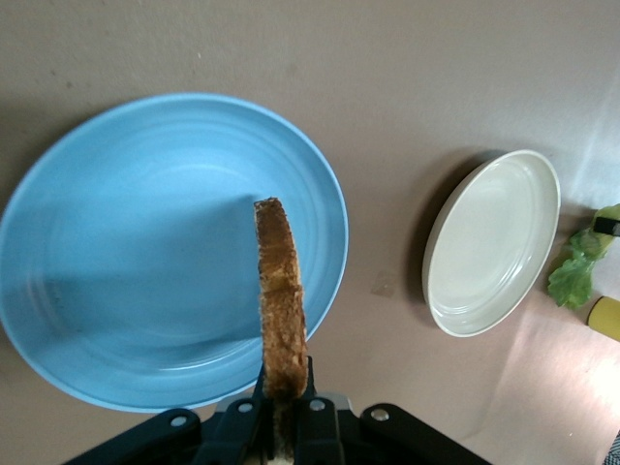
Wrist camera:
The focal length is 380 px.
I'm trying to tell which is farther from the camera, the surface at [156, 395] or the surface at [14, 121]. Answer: surface at [156, 395]
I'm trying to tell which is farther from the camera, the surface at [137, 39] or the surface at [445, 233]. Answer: surface at [445, 233]
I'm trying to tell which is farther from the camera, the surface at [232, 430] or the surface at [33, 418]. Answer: surface at [33, 418]
